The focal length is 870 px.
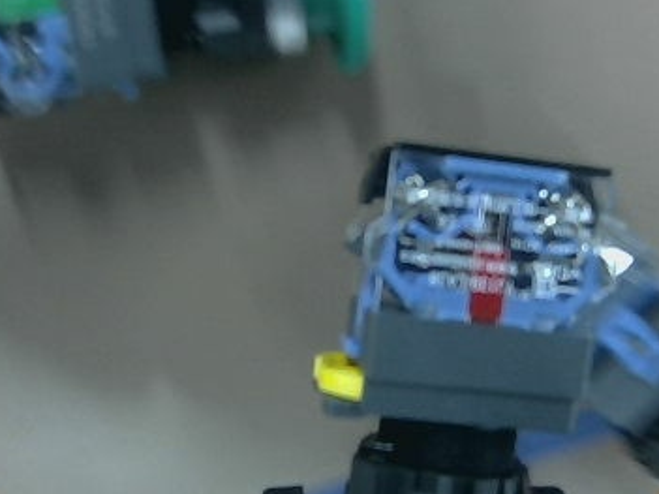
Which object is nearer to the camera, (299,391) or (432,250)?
(432,250)

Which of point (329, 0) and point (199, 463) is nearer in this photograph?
point (329, 0)

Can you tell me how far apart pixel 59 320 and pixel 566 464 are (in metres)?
0.127

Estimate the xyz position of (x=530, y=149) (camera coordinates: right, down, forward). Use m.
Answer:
(0.046, -0.022, 0.199)

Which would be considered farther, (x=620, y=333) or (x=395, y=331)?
(x=620, y=333)

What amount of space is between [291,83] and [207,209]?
0.033 meters

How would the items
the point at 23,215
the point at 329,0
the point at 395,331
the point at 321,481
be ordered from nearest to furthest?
the point at 395,331, the point at 329,0, the point at 23,215, the point at 321,481

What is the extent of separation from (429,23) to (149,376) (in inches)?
3.91

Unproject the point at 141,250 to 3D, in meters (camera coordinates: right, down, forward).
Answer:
(-0.040, 0.001, 0.188)

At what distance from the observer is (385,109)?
7.55 inches

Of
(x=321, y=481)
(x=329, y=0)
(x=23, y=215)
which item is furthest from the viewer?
(x=321, y=481)

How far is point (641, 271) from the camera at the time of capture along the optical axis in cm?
17.3

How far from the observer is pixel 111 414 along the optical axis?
0.194 m

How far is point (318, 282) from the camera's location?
0.196 m

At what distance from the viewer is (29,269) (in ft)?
0.607

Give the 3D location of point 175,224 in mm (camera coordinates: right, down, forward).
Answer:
(-33, -5, 188)

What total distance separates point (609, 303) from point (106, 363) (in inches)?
4.21

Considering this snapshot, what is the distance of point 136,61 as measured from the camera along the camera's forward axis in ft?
0.499

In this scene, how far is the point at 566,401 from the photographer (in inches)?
5.19

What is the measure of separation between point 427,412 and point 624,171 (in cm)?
10.1

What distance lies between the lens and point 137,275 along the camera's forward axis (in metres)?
0.189

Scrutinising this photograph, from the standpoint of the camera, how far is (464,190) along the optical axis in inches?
5.24

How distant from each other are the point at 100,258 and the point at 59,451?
0.044 meters
